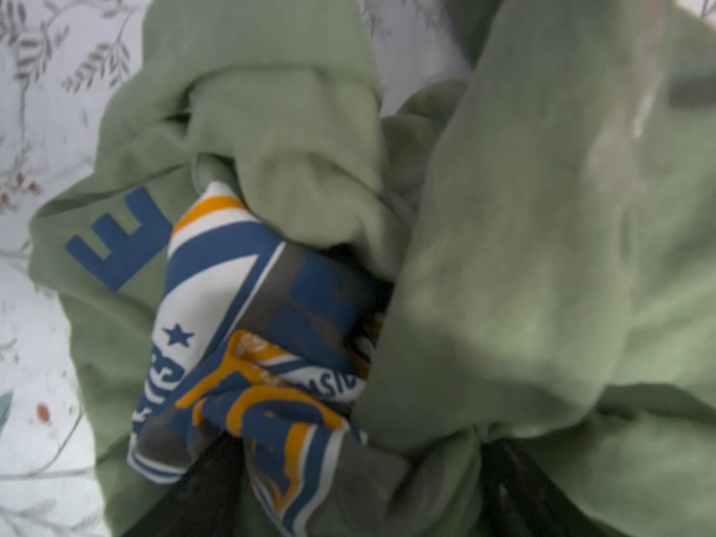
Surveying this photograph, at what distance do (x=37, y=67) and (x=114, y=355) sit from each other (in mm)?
112

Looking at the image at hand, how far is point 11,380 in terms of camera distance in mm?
128

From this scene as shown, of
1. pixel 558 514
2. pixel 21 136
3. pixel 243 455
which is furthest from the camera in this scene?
pixel 21 136

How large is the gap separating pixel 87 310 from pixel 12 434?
72 millimetres

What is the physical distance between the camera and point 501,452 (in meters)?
0.078

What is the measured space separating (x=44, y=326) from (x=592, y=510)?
0.668ft

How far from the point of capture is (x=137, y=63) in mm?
119

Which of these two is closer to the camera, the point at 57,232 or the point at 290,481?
the point at 290,481

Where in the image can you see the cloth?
(536, 233)

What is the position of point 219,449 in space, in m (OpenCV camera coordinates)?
(-0.035, 0.043, 0.077)

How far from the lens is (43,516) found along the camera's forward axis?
5.13 inches

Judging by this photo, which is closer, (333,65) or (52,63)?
(333,65)

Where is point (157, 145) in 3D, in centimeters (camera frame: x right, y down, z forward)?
(-6.5, -3.7, 9.9)

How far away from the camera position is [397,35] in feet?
0.373

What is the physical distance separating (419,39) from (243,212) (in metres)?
0.091

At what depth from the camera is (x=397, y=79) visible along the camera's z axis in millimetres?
114

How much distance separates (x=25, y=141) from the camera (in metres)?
0.123

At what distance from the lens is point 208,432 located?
3.03 inches
